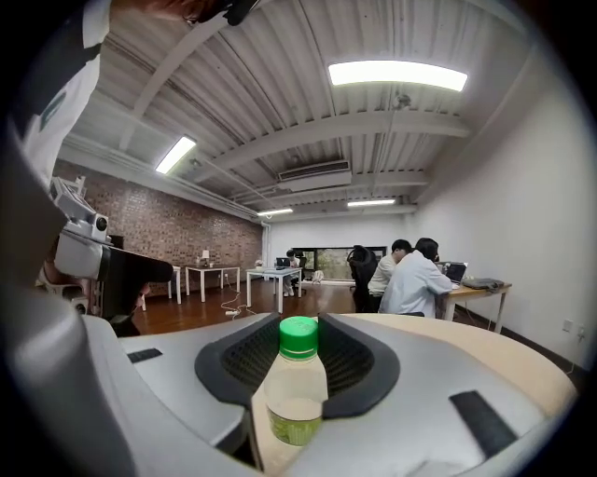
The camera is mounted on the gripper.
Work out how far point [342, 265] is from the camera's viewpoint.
486.7cm
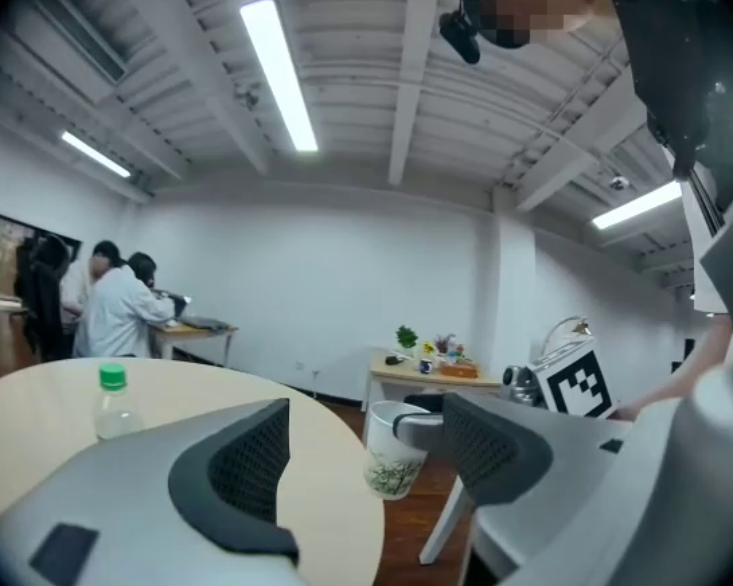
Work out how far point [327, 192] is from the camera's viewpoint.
246.3cm
